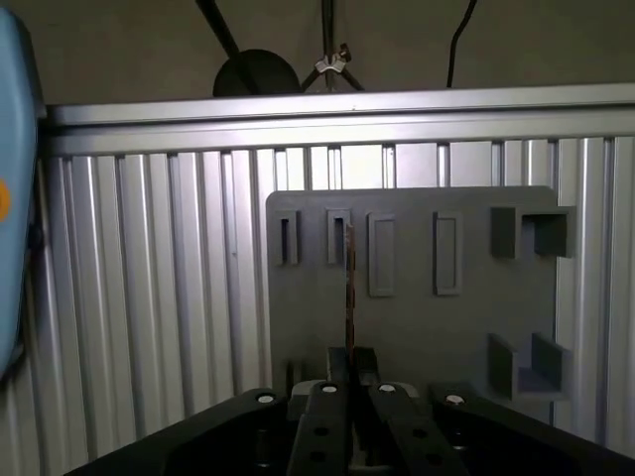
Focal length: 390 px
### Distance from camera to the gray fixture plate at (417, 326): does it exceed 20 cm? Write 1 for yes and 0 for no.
1

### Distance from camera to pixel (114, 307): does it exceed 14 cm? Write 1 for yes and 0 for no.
1

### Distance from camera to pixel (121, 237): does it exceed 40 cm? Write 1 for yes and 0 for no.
0

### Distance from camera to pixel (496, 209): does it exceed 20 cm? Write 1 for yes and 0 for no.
1

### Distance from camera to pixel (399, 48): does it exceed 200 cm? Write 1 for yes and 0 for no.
0

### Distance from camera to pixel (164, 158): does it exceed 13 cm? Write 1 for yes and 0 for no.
1

